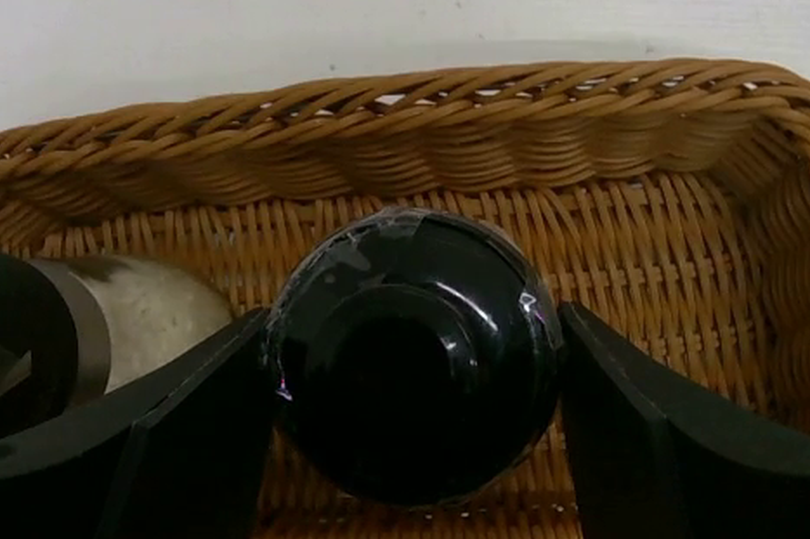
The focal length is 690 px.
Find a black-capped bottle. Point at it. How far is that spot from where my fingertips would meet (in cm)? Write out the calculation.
Where the fingertips would meet: pixel (417, 321), depth ≈ 14.9 cm
Black-capped bottle: pixel (411, 331), depth ≈ 11.2 cm
Ahead = object depth - fingertip depth = 11.2 - 14.9 = -3.7 cm
Right of the fingertips ≈ 0.0 cm
Down from the fingertips ≈ -0.3 cm
Distance = sqrt(ahead^2 + right^2 + down^2) = sqrt((-3.7)^2 + 0.0^2 + (-0.3)^2) = 3.7 cm
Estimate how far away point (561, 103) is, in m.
0.20
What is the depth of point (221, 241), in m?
0.25
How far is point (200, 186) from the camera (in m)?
0.23
